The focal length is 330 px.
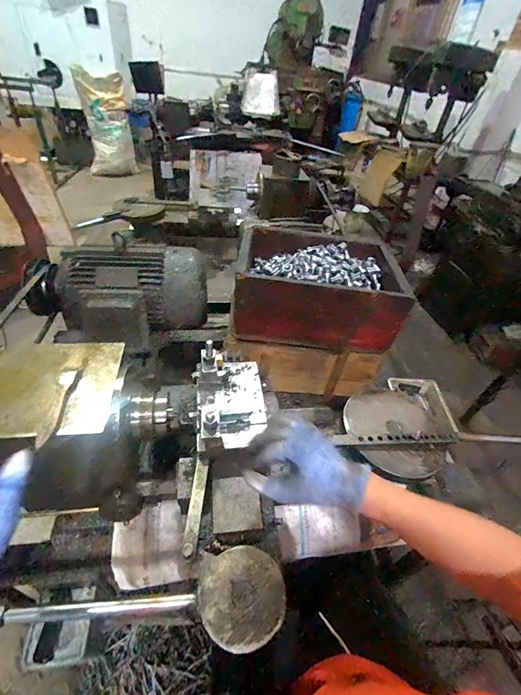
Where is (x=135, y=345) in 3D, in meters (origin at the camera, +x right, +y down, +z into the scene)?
(-0.276, -0.004, 0.725)

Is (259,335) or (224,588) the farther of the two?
(259,335)

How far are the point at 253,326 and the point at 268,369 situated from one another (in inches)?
4.75

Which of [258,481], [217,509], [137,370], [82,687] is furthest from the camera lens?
[82,687]

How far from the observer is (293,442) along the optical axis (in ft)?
1.189

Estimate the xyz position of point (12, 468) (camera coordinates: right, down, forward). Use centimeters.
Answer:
(-22.6, 11.0, 29.8)

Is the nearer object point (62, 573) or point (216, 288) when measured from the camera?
point (62, 573)

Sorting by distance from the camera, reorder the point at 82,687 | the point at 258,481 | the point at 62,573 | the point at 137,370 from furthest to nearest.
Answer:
the point at 82,687 → the point at 137,370 → the point at 62,573 → the point at 258,481

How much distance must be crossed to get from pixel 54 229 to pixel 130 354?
1.383 ft

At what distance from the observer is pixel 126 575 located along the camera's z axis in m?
0.550

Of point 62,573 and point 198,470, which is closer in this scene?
point 198,470

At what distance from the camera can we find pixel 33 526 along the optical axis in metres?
0.557

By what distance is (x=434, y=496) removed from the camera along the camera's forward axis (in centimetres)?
67.4

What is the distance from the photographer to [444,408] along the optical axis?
804mm

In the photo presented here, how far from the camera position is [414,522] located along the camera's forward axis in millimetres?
351

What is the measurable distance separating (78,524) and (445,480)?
2.289 ft

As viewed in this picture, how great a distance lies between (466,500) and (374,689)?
1.403 feet

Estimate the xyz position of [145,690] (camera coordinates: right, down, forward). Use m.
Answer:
(-0.296, 0.882, 0.843)

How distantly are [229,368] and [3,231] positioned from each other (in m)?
0.725

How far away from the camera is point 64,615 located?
15.19 inches

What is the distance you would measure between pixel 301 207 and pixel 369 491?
45.93 inches

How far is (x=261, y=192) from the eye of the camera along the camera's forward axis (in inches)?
50.29

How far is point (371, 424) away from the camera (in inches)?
24.18
